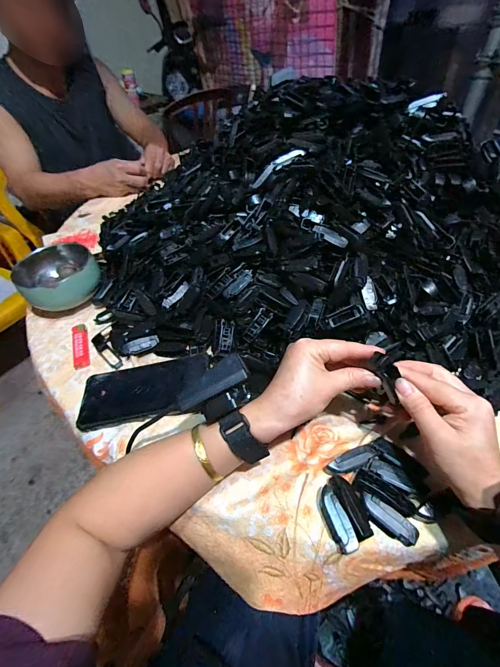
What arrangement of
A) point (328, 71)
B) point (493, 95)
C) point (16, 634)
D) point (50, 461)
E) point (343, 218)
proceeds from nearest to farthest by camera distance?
point (16, 634)
point (343, 218)
point (50, 461)
point (493, 95)
point (328, 71)

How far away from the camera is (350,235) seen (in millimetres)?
405

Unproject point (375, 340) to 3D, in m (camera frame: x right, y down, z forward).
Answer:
(0.160, 0.009, 0.394)

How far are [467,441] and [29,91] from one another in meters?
1.251

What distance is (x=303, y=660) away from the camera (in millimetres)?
337

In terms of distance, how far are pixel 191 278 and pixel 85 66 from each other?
1.005 meters

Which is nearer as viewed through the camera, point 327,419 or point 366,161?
point 327,419

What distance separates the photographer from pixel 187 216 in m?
0.494

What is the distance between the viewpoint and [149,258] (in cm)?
49.4

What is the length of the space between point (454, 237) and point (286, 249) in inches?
8.94

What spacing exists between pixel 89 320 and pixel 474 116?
2354mm

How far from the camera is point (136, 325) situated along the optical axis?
45.3cm

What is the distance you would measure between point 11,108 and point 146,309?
82.4 cm

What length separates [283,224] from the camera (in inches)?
16.57

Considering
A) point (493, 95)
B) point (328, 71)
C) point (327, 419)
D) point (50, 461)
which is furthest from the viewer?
point (328, 71)

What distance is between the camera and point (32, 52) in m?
0.846

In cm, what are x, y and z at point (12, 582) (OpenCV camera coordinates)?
(-18.2, 19.0, 23.7)

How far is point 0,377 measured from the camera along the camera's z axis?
1.409 metres

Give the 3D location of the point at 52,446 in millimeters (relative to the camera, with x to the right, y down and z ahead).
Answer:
(-756, 434, 1188)

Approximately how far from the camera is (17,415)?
4.262 feet

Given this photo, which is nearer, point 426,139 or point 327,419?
point 327,419

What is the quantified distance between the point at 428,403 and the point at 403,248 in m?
0.242
